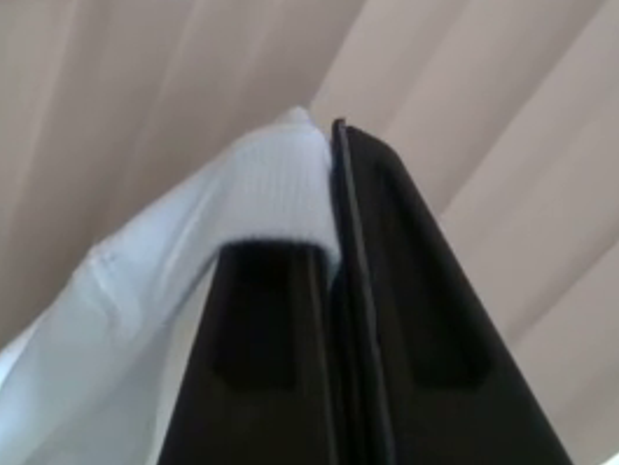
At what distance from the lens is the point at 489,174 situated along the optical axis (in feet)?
2.64

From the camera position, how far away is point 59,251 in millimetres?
985

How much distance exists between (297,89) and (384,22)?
4.56 inches

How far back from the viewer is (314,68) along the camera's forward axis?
29.67 inches

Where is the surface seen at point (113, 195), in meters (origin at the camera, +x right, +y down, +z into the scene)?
(-0.235, -0.046, 0.903)

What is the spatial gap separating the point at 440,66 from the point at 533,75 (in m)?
0.09

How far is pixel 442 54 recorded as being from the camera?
2.369 feet

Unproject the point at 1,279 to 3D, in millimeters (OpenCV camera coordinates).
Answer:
(-439, 66, 1068)

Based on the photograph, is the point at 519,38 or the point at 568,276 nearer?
the point at 519,38

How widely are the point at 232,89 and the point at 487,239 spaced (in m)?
0.33

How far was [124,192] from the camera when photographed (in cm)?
89.7

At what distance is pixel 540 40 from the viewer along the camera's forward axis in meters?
0.70

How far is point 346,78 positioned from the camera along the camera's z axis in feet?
2.47

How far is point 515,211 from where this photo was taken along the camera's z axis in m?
0.83

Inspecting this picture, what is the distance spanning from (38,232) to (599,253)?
2.242ft

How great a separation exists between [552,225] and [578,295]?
0.11m

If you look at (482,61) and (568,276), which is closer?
(482,61)

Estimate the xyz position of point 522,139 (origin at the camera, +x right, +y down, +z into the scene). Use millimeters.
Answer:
(213, -95, 771)

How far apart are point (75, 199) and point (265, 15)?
35.7 centimetres

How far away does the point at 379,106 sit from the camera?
76.8 cm
